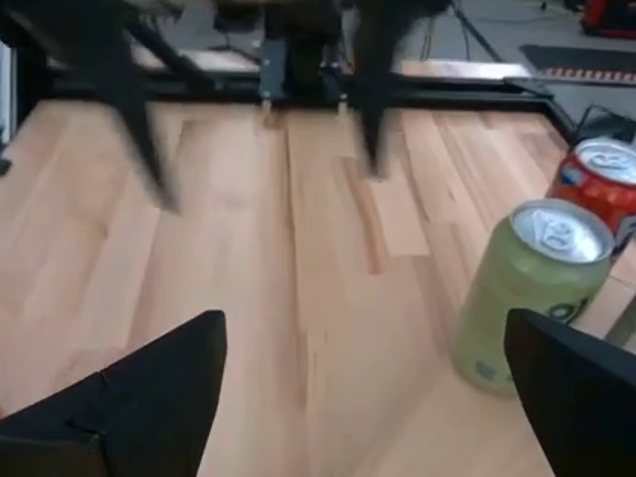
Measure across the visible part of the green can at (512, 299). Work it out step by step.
True span ≈ 12.6 cm
Edges: (458, 365), (586, 211)
Apparent span = √((586 − 458)² + (365 − 211)²) = 200 px
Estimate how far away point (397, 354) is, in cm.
40.9
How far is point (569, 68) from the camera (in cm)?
312.5
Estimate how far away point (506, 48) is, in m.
3.291
